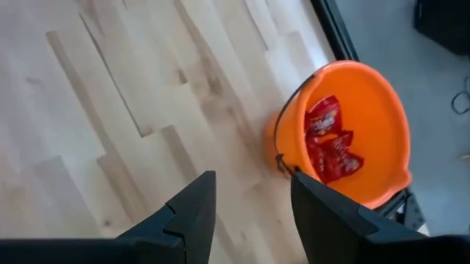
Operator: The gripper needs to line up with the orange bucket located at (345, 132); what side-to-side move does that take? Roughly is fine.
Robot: Close to 15cm right.
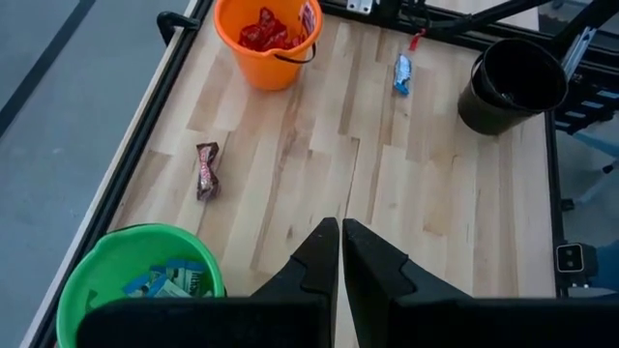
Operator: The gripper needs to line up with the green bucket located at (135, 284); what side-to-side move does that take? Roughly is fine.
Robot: Close to 25cm left.
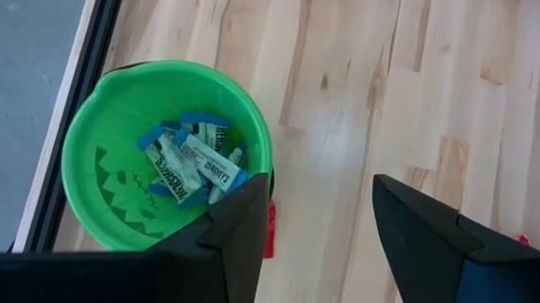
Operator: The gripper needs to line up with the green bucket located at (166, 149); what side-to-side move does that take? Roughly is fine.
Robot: Close to 14cm left.
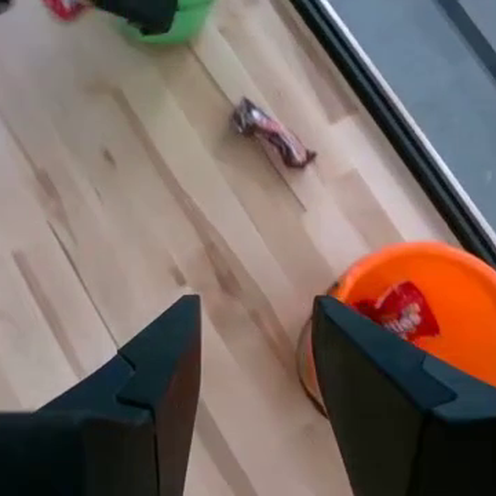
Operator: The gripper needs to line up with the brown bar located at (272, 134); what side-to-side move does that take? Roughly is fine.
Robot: Close to 4cm right.
